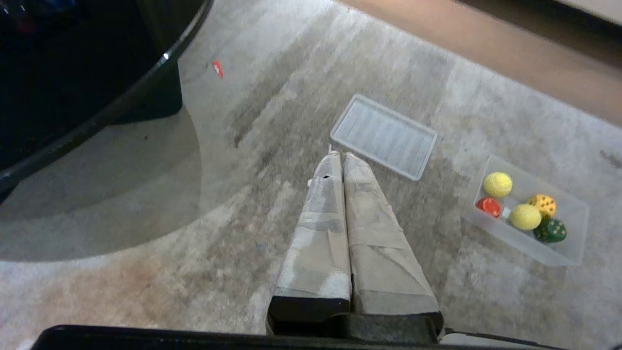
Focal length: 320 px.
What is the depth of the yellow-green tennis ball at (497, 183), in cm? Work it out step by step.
Actual span ≈ 6.6 cm
Edge pixels: (495, 197), (499, 172)
Span in the image = √((499 − 495)² + (197 − 172)²) = 25 px
Distance = focal length × actual span ÷ span in the image = 320 × 6.6 ÷ 25 = 84.5 cm
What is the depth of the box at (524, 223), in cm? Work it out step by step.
Actual span ≈ 18.8 cm
Edge pixels: (513, 246), (546, 183)
Span in the image = √((546 − 513)² + (246 − 183)²) = 71 px
Distance = focal length × actual span ÷ span in the image = 320 × 18.8 ÷ 71 = 84.7 cm
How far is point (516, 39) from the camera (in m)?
1.188
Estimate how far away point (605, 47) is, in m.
1.227
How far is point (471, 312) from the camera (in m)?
0.713
